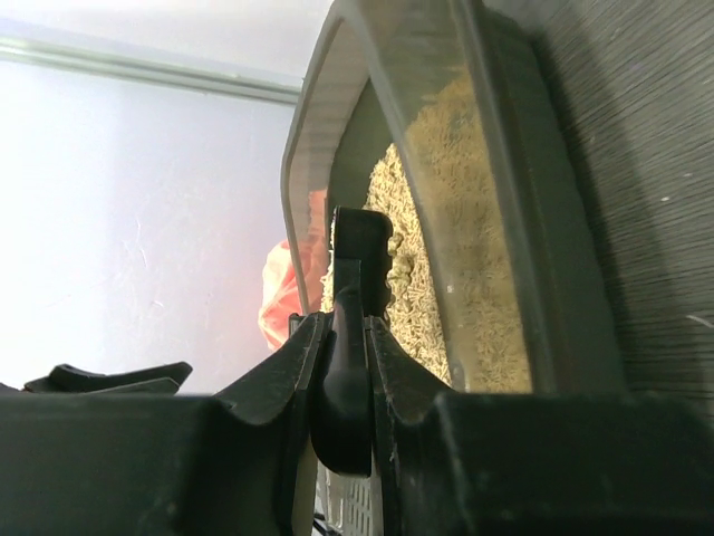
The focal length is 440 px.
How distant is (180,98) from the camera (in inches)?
32.98

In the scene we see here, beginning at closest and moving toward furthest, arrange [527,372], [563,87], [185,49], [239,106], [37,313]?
[527,372]
[563,87]
[37,313]
[185,49]
[239,106]

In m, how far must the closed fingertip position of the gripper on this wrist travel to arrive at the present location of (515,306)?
0.066

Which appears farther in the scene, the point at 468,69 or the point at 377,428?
the point at 468,69

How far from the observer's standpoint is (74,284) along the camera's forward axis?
716mm

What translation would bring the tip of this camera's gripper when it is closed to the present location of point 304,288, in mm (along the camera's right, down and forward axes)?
(-39, -4, 233)

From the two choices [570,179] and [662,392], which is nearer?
[662,392]

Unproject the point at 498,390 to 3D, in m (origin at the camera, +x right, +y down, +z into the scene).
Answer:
(0.055, 0.043, 0.162)

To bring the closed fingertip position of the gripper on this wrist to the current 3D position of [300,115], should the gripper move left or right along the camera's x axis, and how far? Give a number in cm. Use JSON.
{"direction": "left", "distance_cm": 3.6}

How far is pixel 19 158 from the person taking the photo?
724 mm

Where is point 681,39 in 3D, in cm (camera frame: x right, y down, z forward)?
(13.2, -9.3, 17.4)

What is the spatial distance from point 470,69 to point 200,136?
2.438 ft

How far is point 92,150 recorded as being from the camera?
2.513 ft

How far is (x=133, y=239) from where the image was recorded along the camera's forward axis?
76.1cm

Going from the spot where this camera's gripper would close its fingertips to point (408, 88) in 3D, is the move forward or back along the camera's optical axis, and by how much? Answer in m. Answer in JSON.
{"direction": "forward", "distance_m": 0.049}

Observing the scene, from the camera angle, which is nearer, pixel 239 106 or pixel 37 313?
pixel 37 313

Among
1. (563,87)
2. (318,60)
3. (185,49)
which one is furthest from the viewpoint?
(185,49)

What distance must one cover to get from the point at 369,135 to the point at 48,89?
68.5 centimetres

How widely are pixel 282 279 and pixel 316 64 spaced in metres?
0.354

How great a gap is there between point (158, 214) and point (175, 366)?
44.9cm

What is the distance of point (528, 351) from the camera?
15.8cm

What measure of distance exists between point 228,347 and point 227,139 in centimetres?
40.3

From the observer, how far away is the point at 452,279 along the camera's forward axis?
17.1 cm

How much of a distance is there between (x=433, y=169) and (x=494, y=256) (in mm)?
45

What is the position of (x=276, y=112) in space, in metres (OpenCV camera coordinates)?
(-0.155, -0.332, 0.903)

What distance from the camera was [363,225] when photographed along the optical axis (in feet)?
0.657

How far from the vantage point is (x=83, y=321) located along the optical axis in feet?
2.332
